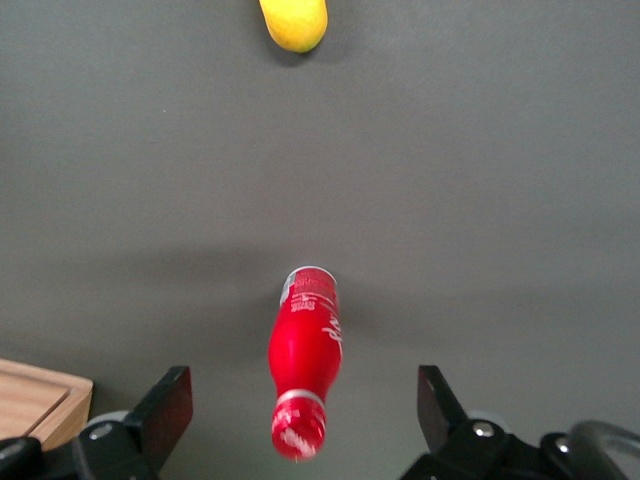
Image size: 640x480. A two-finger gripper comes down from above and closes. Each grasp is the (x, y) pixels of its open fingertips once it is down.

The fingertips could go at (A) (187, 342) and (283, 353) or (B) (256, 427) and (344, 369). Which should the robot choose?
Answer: B

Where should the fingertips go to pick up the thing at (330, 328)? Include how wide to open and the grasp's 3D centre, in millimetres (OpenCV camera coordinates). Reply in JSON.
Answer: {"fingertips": [[254, 384], [347, 387]], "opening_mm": 48, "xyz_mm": [-12, 76, 200]}

